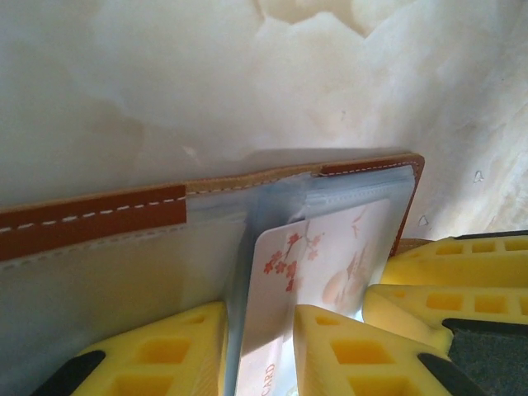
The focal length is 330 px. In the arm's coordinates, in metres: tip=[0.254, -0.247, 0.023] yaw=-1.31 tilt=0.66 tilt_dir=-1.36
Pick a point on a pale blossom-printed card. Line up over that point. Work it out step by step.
Pale blossom-printed card: pixel (268, 322)
Going straight down, the gripper lands at: (261, 319)
Error right in the picture ≈ -0.002 m
Error up in the picture ≈ 0.005 m
Picture right, in the arm's axes = (cos(yaw), sin(yaw)) = (cos(-1.31), sin(-1.31)) = (0.258, -0.966)
Picture up, in the arm's axes = (-sin(yaw), cos(yaw)) = (0.966, 0.258)
Move = error right · picture right + error up · picture up = -0.002 · (0.258, -0.966) + 0.005 · (0.966, 0.258) = (0.004, 0.003) m
Goal = tip + move = (0.254, -0.247) + (0.004, 0.003) = (0.258, -0.244) m
Distance to move = √(0.004² + 0.003²) = 0.005 m
Already lined up (within 0.02 m)? 0.005 < 0.02, so yes
